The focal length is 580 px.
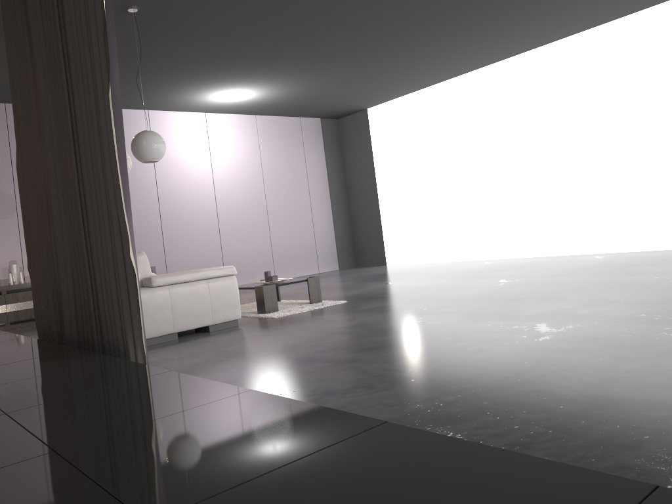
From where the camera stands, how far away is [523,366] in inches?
103

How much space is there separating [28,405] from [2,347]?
1.72 m

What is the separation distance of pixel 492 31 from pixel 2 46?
5.58 metres

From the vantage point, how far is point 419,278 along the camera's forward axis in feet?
24.6

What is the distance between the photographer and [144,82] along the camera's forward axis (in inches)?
303

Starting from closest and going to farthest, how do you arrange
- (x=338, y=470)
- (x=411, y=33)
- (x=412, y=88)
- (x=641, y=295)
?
1. (x=338, y=470)
2. (x=641, y=295)
3. (x=411, y=33)
4. (x=412, y=88)

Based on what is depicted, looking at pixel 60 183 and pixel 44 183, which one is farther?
pixel 44 183

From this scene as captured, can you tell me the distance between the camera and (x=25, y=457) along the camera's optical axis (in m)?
1.23

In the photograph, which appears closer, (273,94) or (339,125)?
(273,94)

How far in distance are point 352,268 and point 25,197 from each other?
8.00 meters

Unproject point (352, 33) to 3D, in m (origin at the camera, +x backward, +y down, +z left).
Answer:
(-6.80, -2.22, -0.19)

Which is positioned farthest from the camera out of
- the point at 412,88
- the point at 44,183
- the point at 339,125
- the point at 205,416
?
the point at 339,125

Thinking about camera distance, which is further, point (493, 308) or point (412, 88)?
point (412, 88)

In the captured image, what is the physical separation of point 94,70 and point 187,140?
7.01m

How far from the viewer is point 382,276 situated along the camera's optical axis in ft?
27.9

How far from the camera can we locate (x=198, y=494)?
934 millimetres

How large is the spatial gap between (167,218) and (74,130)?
6.25 meters

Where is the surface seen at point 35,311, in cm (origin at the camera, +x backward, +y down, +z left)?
(-396, 60, 205)

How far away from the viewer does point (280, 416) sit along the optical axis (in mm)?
1297

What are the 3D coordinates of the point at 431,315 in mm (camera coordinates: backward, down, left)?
(-4376, 693, -719)

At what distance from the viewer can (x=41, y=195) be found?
11.9 ft

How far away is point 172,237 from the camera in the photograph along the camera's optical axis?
9.22m

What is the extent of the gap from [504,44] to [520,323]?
548 cm
